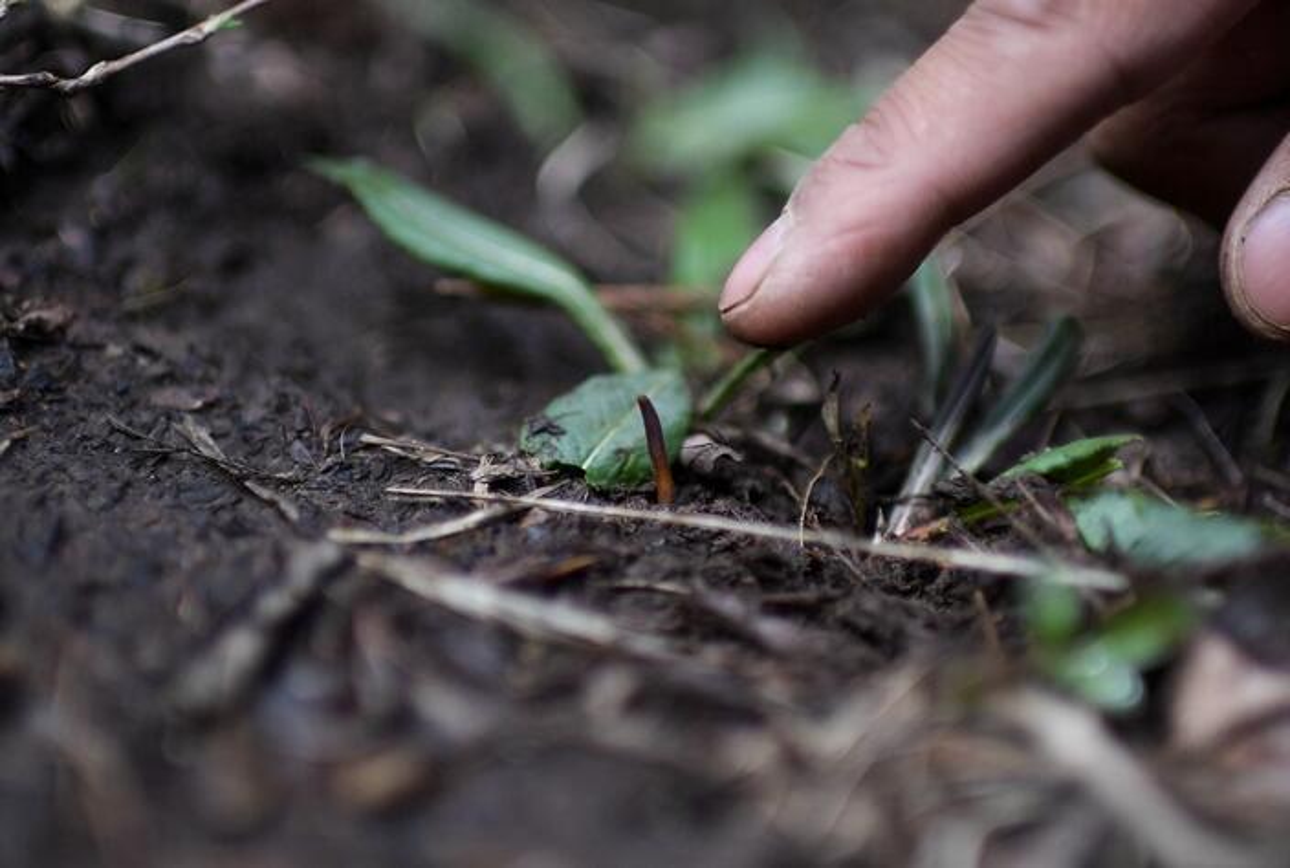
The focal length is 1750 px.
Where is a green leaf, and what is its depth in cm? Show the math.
Position in the image: (481, 249)
Edges: (316, 162), (642, 356)
Size in the image = √((642 - 316)² + (356 - 162)²) = 379 px
Actual size ≈ 5.5 cm
Depth = focal length × actual size / size in the image = 1750 × 5.5 / 379 = 25.4 cm
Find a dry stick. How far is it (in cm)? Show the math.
Position in the image: (808, 537)
Edges: (391, 488), (1122, 581)
Size in the image = √((1122 - 391)² + (581 - 488)²) = 737 px
Actual size ≈ 7.8 cm
Depth = focal length × actual size / size in the image = 1750 × 7.8 / 737 = 18.5 cm
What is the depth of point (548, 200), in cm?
31.9
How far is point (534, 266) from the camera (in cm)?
25.7
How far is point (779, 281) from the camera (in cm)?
22.4
